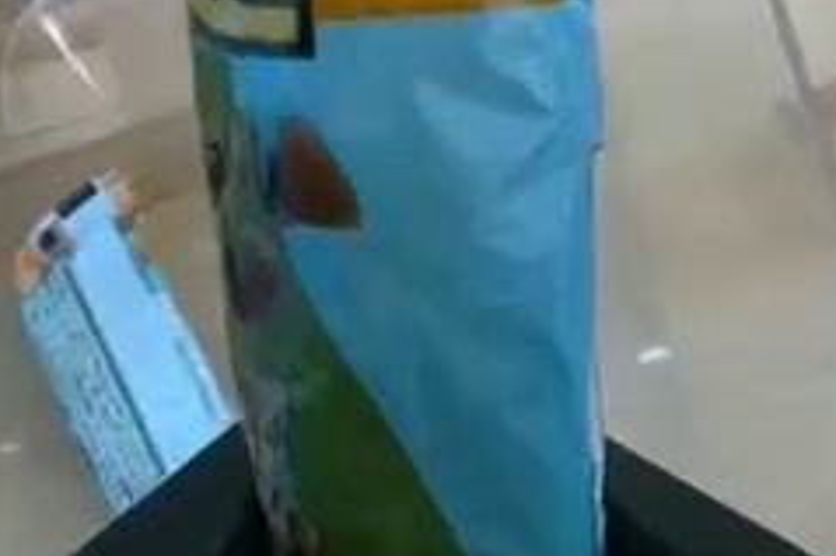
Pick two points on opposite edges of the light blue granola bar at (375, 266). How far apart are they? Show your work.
True size ≈ 2.4 cm
Edge pixels: (225, 280), (595, 246)
Size in the image = sqrt((595 - 225)^2 + (280 - 246)^2) = 372 px
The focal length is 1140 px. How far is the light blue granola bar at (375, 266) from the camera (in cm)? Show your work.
Distance from the camera = focal length * true size / size in the image = 1140 * 2.4 / 372 = 7.4 cm
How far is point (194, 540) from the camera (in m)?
0.079
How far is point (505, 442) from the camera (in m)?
0.072
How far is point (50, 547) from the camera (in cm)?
25.6
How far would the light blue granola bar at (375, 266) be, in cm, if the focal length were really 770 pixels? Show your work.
Distance from the camera = focal length * true size / size in the image = 770 * 2.4 / 372 = 5.0 cm
